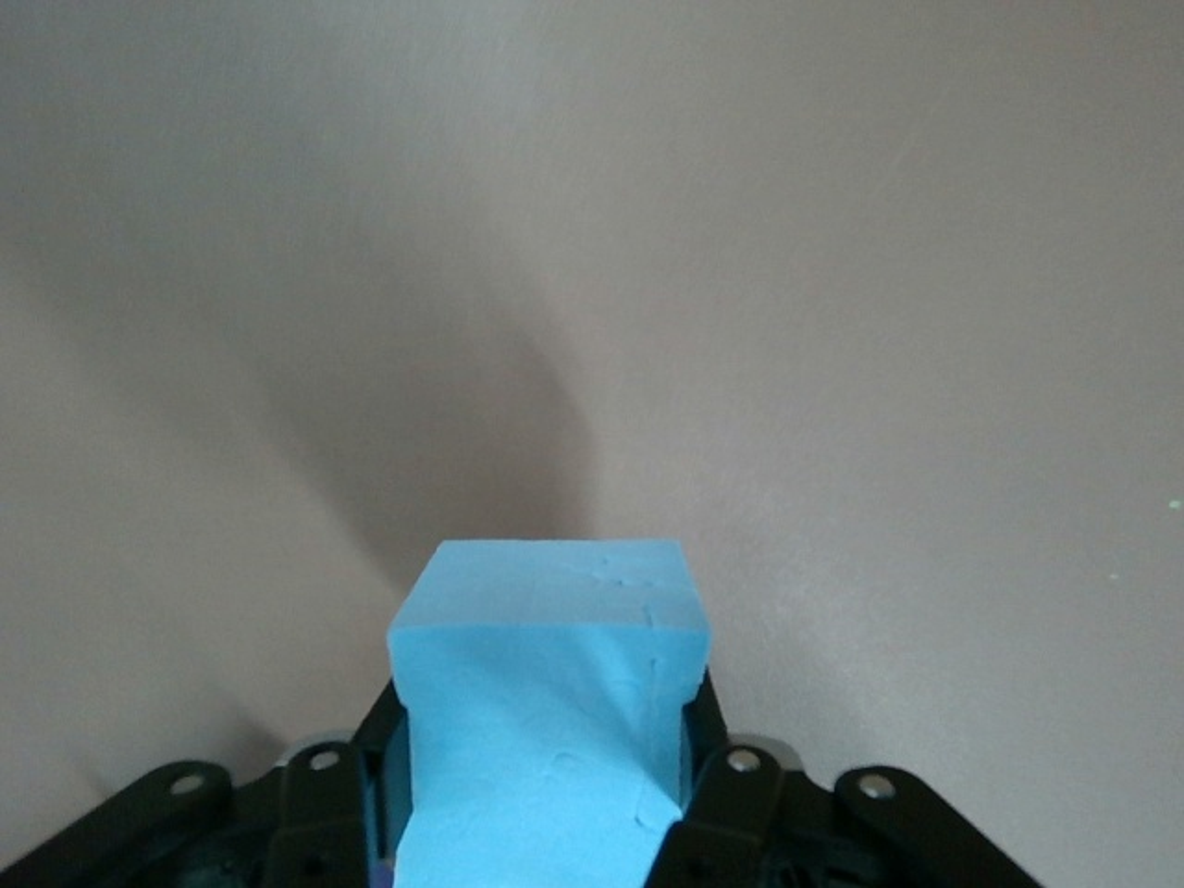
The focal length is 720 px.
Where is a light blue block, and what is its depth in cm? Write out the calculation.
Location: (548, 661)
Edges: (409, 714), (679, 714)
Size in pixels = 679 - 409 = 270 px
Real size ≈ 5.2 cm
Distance from the camera = focal length * real size / size in pixels = 720 * 5.2 / 270 = 13.9 cm
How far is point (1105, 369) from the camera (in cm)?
24.6
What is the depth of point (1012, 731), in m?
0.27
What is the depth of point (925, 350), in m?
0.24
